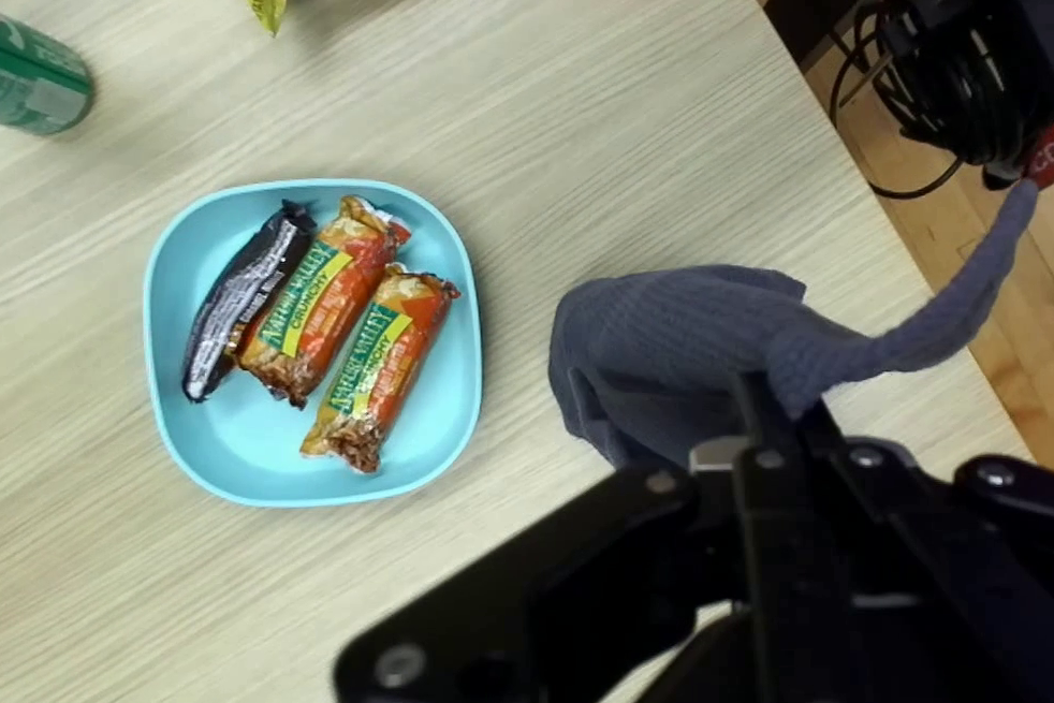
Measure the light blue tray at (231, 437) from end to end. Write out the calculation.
Physical size ≈ 18.6 cm
Edge pixels: (145, 353), (479, 332)
Size in the image = √((479 − 145)² + (353 − 332)²) = 335 px
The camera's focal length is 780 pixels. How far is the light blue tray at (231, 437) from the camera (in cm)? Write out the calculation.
Distance = focal length × physical size / size in the image = 780 × 18.6 / 335 = 43.3 cm
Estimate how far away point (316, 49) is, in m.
0.47
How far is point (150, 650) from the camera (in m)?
0.48
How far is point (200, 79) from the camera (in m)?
0.47
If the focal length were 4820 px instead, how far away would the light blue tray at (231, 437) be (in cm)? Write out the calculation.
Distance = focal length × physical size / size in the image = 4820 × 18.6 / 335 = 267.6 cm
